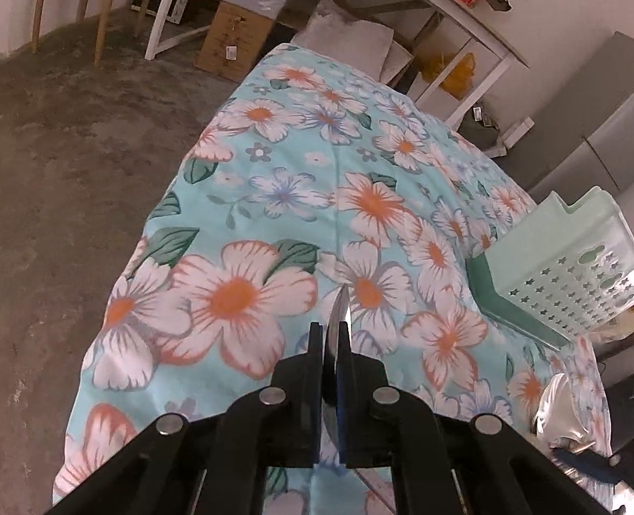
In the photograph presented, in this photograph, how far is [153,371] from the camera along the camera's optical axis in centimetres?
11.1

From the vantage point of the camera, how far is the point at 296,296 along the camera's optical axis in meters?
0.148

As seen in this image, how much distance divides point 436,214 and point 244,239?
16.3 cm

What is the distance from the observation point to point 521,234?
0.226 meters

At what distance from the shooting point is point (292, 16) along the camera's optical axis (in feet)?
3.442

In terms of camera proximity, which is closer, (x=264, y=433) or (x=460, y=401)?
(x=264, y=433)

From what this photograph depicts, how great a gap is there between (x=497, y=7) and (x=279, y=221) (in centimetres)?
219.0

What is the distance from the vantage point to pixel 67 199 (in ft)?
1.934

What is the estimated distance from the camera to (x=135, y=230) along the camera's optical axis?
2.131 ft

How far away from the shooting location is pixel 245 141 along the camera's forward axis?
0.216 metres

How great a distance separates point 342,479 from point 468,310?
13.9cm

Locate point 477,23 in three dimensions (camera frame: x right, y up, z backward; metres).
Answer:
(0.461, 0.682, -0.693)

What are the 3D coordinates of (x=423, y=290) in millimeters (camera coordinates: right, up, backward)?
(64, -20, -191)

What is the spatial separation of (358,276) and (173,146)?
0.847 meters

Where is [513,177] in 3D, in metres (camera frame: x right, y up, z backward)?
(1.317, 0.539, -1.886)

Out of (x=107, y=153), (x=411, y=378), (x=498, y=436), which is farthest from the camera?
(x=107, y=153)

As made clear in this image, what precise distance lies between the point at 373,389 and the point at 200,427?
4.8 cm

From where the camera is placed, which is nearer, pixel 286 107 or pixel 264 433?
pixel 264 433

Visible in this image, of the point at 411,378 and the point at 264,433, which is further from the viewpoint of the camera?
the point at 411,378

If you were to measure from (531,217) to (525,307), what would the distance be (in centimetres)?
7.9

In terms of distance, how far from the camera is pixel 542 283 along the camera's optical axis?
21.8 cm

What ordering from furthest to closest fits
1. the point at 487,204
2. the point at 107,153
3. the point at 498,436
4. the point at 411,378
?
the point at 107,153 → the point at 487,204 → the point at 411,378 → the point at 498,436

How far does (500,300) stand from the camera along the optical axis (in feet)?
0.774
